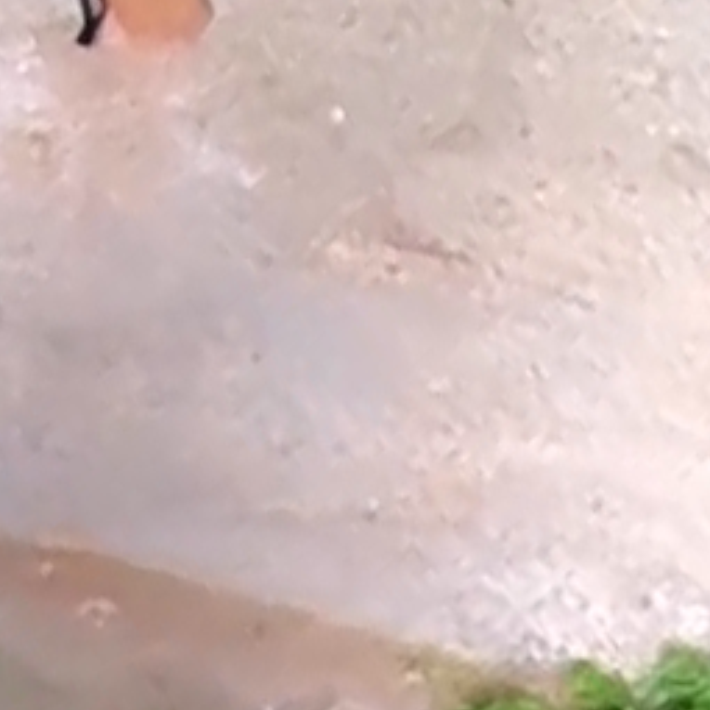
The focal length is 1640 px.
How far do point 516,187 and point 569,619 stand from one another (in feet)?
0.733

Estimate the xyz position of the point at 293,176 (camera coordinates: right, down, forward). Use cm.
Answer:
(-2.8, -8.2, 75.5)

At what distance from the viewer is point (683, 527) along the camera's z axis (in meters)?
0.780

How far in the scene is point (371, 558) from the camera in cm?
82.8

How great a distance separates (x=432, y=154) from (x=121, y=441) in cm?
23.6

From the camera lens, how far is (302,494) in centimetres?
82.5

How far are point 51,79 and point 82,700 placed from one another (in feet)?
1.075

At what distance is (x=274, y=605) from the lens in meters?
0.845

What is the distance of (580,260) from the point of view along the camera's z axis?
2.408 feet

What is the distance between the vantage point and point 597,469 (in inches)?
30.67

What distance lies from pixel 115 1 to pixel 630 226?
0.251 metres

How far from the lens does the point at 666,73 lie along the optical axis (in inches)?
27.12

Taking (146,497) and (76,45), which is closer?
(76,45)

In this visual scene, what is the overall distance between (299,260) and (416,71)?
11.1cm

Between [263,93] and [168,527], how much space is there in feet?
0.804

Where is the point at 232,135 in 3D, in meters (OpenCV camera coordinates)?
(-0.056, -0.101, 0.751)

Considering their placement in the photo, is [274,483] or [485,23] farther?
[274,483]

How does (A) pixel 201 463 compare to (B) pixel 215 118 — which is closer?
(B) pixel 215 118

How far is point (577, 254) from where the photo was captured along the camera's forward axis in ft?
2.405

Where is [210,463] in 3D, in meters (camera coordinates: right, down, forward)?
(-0.074, 0.055, 0.833)

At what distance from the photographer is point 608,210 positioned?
721 millimetres
